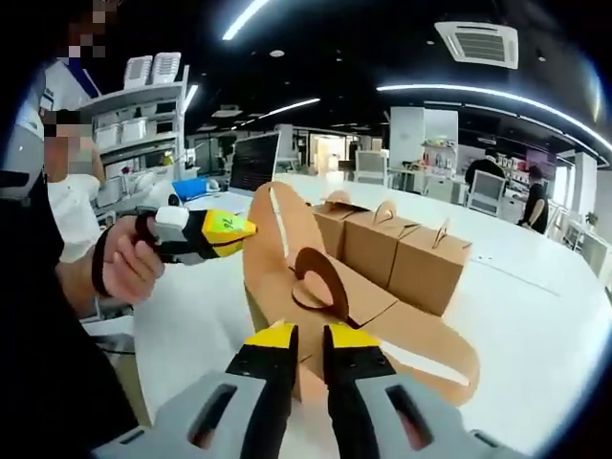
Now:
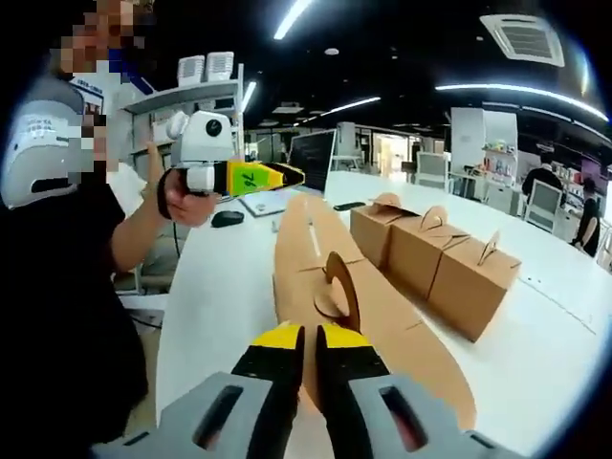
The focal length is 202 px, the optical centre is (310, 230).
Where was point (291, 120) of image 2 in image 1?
[229, 124]
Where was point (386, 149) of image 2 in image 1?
[323, 149]
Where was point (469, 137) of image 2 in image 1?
[409, 134]
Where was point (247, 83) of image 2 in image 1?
[189, 86]
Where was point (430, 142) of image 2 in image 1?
[368, 140]
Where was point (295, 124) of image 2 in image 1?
[233, 128]
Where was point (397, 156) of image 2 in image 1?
[334, 155]
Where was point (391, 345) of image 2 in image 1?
[381, 321]
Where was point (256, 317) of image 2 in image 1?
[230, 325]
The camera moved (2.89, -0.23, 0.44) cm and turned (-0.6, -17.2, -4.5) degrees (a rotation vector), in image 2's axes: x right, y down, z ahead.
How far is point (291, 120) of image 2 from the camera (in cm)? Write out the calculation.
Match in image 1: (229, 124)
Lens distortion: too large to triangulate
Estimated depth ≈ 518.9 cm
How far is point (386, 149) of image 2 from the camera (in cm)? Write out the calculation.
Match in image 1: (323, 149)
Lens distortion: too large to triangulate
Estimated depth ≈ 494.9 cm
